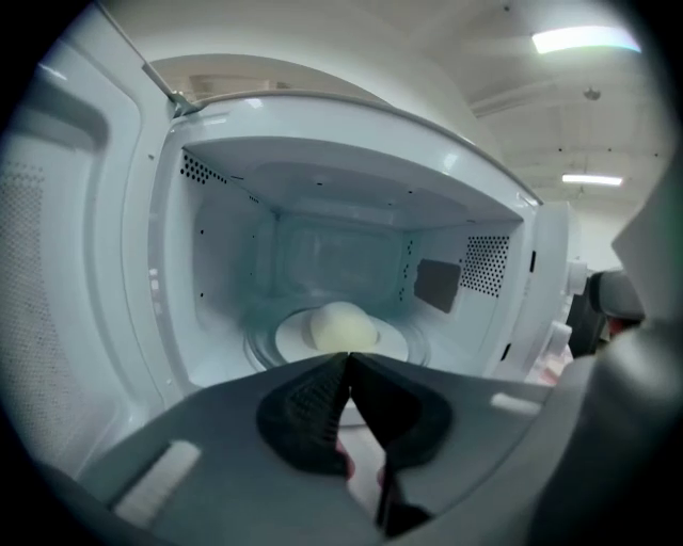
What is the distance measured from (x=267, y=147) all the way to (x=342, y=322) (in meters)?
0.17

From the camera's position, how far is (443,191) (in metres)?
0.11

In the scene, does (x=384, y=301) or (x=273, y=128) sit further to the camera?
(x=384, y=301)

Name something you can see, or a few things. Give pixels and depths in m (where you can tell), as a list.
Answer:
- white dish (388, 343)
- pale round bun (342, 325): 0.166 m

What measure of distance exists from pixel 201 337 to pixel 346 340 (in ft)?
0.47

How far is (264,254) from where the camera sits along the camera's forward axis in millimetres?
295

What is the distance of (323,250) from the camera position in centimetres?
34.8

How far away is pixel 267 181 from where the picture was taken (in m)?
0.14

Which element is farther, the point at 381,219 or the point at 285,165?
the point at 381,219

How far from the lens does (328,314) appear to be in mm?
178

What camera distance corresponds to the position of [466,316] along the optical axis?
0.549ft

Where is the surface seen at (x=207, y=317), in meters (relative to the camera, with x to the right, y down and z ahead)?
(-0.136, 0.045, 0.129)

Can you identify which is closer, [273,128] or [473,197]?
[273,128]

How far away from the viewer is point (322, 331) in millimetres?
166

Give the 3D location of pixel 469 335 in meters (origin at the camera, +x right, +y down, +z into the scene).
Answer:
(0.149, 0.075, 0.157)

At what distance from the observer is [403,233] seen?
35.7 centimetres

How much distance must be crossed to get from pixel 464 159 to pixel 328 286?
1.065ft

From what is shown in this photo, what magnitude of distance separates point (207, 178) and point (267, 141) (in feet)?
0.23
